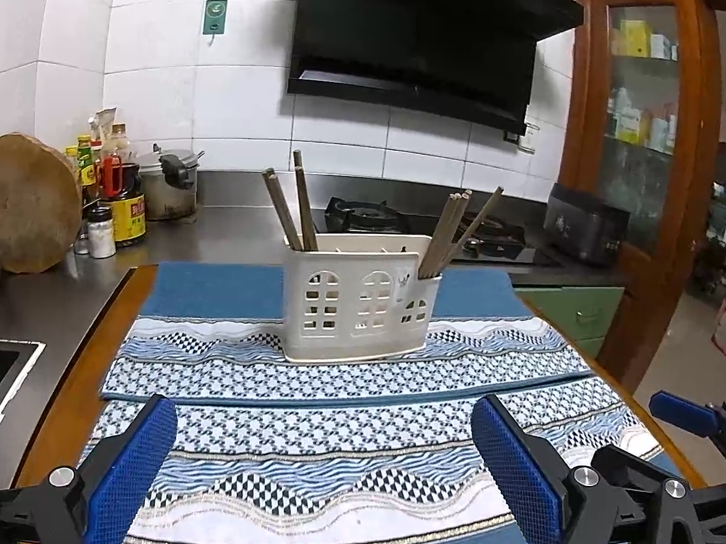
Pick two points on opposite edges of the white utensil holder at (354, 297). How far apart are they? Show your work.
True span ≈ 15.7 cm
Edges: (362, 234), (362, 359)
Span in the image = 359 − 234 = 125 px
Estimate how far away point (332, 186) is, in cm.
121.1
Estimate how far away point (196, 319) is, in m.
0.508
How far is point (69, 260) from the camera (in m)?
0.689
